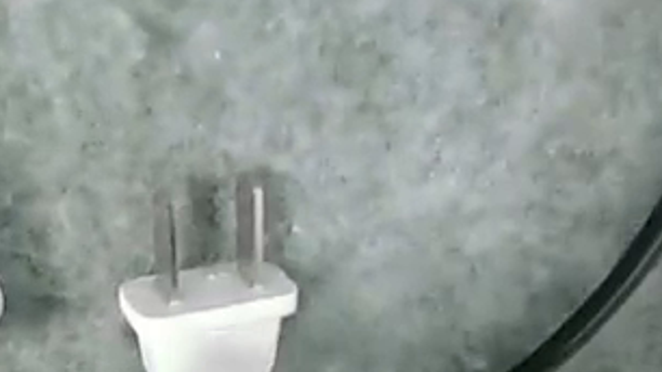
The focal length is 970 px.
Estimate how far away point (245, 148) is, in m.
0.140
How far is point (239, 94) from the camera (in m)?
0.137
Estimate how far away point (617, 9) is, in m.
0.134
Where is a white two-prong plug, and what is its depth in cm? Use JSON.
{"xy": [208, 325], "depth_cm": 13.4}
